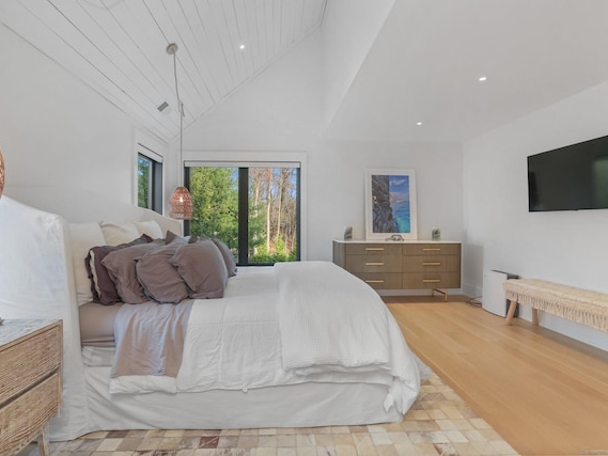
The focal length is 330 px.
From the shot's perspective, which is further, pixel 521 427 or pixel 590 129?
pixel 590 129

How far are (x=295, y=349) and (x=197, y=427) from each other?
66 centimetres

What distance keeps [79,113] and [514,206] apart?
4.38 m

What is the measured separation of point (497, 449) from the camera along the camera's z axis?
1542 mm

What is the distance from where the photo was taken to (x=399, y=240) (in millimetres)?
4440

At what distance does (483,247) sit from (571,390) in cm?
252

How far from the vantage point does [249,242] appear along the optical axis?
15.5 ft

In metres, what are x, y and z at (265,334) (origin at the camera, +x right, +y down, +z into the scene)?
(-0.19, 0.53, 1.62)

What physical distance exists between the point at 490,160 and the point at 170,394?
14.3 ft

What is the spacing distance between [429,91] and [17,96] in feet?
9.76

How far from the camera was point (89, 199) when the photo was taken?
95.7 inches

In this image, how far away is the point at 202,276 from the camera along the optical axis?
1.82 metres

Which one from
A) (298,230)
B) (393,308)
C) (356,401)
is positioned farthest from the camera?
(298,230)

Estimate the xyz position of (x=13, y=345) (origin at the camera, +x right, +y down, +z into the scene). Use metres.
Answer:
(-1.02, 0.41, 1.13)

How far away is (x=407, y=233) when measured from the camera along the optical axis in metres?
4.72

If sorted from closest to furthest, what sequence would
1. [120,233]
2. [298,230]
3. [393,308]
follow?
[120,233] < [393,308] < [298,230]

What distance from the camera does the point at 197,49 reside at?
117 inches

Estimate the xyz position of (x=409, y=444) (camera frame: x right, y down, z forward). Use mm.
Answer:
(494, 1017, 1557)

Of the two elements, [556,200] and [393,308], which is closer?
[556,200]

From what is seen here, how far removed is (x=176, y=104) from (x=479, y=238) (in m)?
4.17

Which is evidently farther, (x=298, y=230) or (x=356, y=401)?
(x=298, y=230)

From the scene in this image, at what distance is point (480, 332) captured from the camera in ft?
10.4

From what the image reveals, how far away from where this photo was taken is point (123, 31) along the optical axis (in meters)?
2.20
